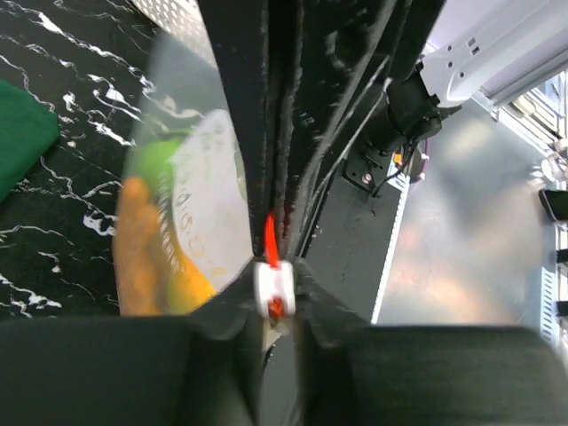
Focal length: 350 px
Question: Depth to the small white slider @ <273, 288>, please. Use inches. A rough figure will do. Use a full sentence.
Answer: The small white slider @ <273, 288> appears at a camera distance of 4 inches.

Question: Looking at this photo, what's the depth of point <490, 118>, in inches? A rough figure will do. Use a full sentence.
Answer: Measured from the camera, point <490, 118> is 29 inches away.

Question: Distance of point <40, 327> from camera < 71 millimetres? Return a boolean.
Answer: True

